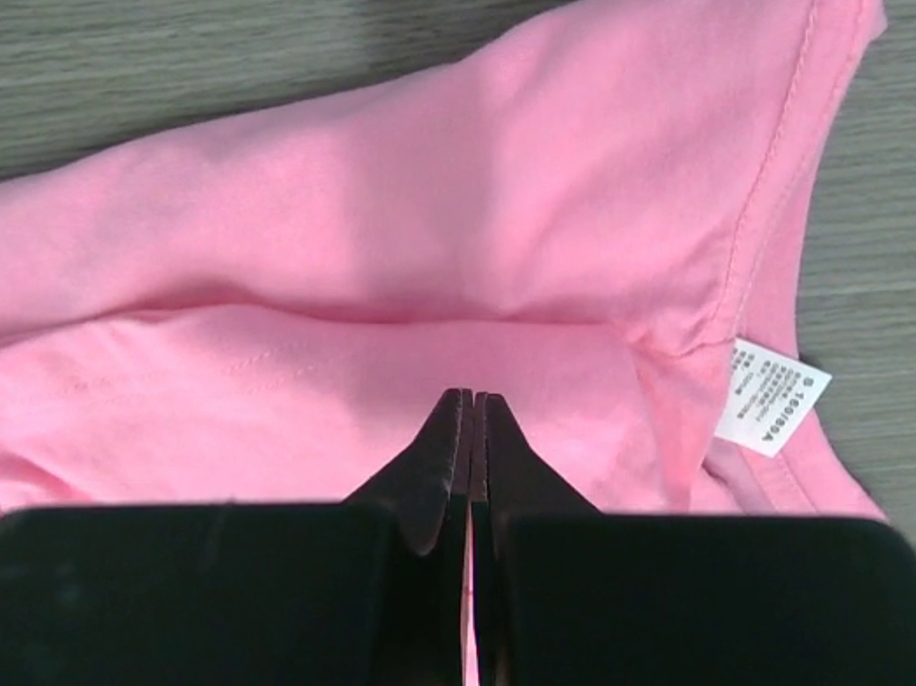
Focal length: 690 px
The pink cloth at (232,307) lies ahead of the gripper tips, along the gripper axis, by 21mm.
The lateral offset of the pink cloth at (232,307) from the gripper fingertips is 56mm to the left.
